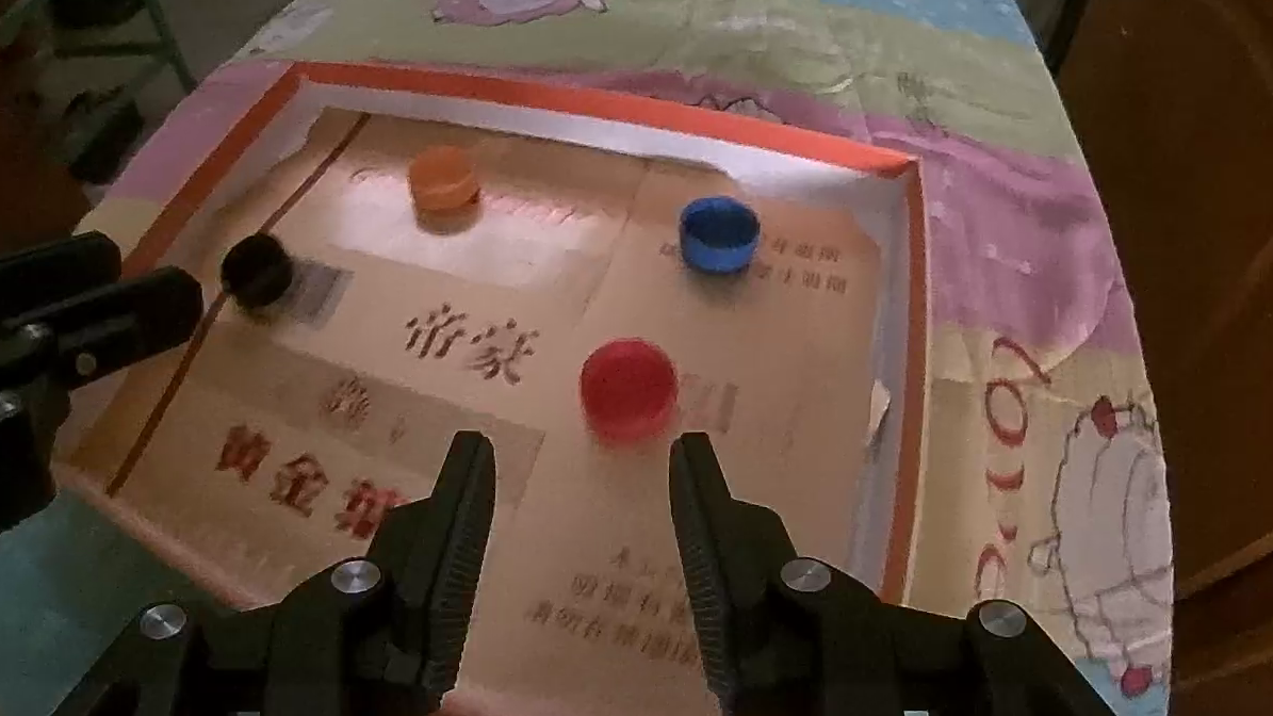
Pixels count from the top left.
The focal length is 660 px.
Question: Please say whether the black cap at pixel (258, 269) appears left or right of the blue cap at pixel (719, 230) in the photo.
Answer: Left

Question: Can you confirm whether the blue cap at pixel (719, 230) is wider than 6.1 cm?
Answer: Nope

